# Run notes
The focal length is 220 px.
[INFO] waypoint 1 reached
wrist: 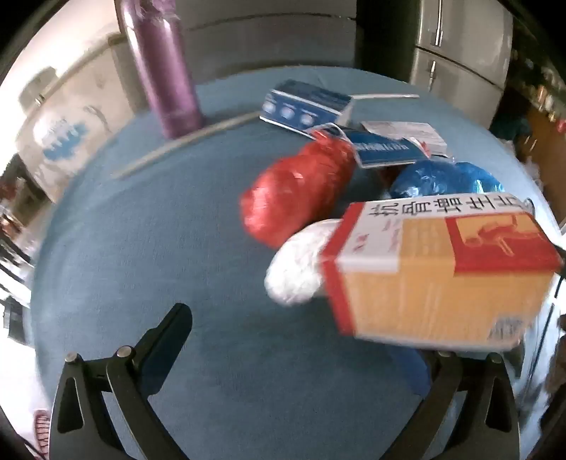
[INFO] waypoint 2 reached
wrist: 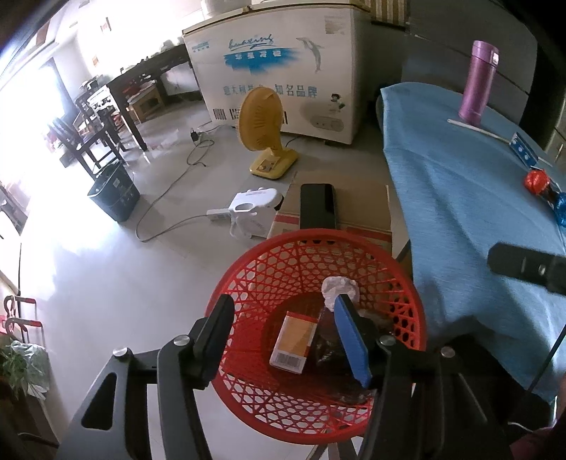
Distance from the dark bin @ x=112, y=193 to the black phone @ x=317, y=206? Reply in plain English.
Somewhere around 46.7 in.

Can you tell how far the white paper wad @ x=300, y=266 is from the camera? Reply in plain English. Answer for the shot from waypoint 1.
About 3.2 in from the camera.

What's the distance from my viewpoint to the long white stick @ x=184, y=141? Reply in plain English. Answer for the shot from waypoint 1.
The camera is 8.6 in from the long white stick @ x=184, y=141.

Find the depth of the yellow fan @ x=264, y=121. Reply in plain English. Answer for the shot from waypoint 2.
Maybe 35.0 in.

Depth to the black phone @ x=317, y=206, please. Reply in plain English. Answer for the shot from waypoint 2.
Around 16.5 in.

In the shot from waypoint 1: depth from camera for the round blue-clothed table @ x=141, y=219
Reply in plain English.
Its depth is about 6.1 in.

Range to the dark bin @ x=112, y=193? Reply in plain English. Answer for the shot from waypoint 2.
37.3 in or so.

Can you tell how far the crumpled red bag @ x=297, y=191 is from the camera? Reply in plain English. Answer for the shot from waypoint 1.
Close to 4.5 in.

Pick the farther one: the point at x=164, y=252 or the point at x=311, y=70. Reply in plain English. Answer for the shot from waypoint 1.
The more distant is the point at x=311, y=70.

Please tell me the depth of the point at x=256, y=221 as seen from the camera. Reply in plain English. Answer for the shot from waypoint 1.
It's 4.7 in away.

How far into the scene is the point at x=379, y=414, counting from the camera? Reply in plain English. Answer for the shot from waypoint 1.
I'd estimate 3.0 in.

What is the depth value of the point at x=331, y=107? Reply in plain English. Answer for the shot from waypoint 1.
The depth is 7.2 in.

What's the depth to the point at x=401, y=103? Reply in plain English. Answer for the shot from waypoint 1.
10.8 in from the camera.

